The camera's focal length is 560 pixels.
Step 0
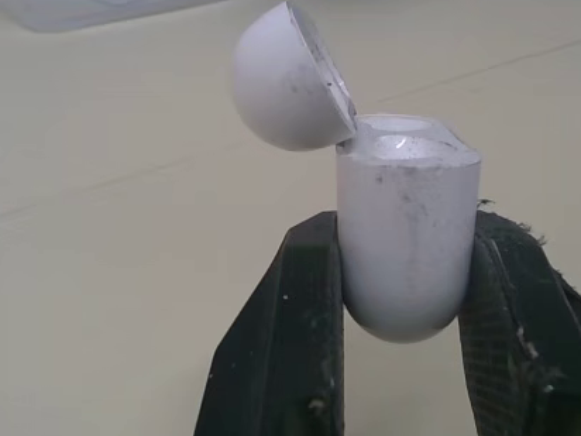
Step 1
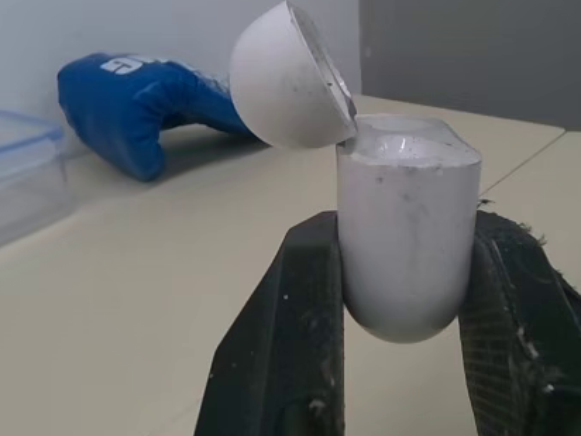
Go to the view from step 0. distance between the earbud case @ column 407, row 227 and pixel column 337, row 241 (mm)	12
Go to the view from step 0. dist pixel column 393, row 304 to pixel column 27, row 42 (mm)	428
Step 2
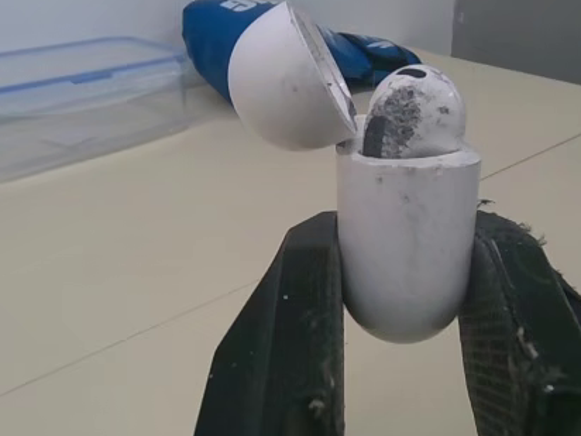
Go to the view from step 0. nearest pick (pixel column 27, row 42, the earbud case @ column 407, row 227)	earbud case @ column 407, row 227
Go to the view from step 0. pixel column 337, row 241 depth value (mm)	80
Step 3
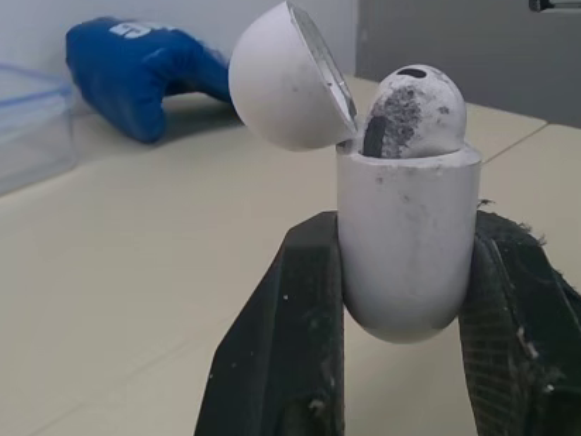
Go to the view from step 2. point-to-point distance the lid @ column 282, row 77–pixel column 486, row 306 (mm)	40
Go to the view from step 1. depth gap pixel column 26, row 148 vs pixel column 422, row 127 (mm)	372
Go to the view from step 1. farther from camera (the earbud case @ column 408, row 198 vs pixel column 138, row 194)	pixel column 138, row 194
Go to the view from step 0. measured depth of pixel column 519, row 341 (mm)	62
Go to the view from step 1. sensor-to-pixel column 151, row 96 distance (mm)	486
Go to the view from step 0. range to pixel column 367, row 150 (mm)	73
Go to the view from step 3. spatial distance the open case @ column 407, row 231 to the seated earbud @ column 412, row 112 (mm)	16
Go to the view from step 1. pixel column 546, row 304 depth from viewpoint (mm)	65
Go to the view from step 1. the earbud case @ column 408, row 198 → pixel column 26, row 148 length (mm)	440
